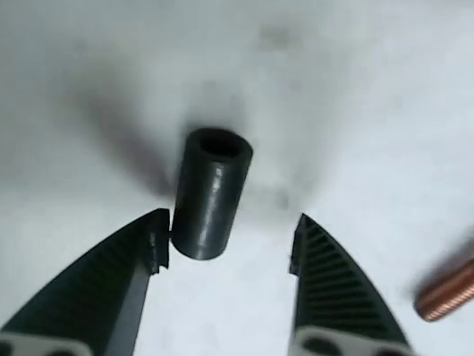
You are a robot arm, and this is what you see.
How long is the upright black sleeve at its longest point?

The estimated length of the upright black sleeve is 1.8 inches.

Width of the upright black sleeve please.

Side to side, the width of the upright black sleeve is about 0.8 inches.

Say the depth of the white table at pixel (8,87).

From the lens, the white table is about 5.1 inches away.

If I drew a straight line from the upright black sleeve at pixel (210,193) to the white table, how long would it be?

A string stretched from the upright black sleeve to the white table would measure 2.9 inches.

